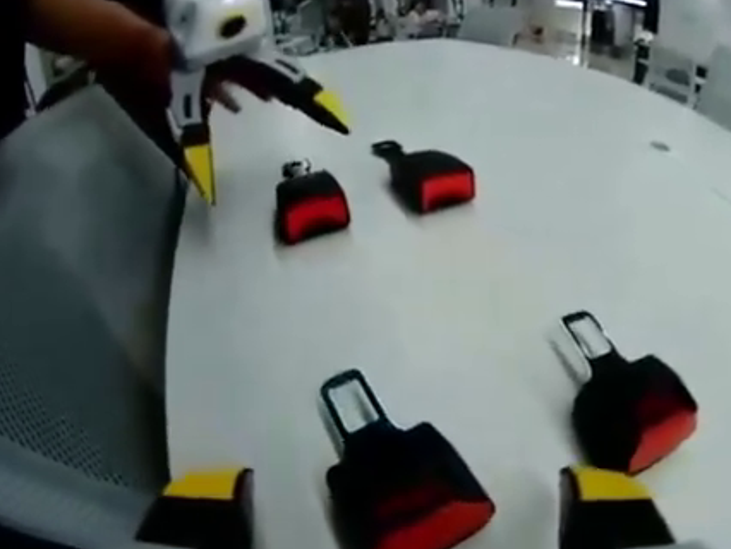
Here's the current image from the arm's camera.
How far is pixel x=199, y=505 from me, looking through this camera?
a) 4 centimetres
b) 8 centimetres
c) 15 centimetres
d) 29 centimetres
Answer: b
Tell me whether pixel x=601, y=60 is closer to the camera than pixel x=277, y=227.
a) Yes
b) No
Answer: b
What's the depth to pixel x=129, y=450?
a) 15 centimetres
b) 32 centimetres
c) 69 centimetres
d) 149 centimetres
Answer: a
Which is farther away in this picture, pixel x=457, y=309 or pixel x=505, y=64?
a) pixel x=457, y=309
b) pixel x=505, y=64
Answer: b
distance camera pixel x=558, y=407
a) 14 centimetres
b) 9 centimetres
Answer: a
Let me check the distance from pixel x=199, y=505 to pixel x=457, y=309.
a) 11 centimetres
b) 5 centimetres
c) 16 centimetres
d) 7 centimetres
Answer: c
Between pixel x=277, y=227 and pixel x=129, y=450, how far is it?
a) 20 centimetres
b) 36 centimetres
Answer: a
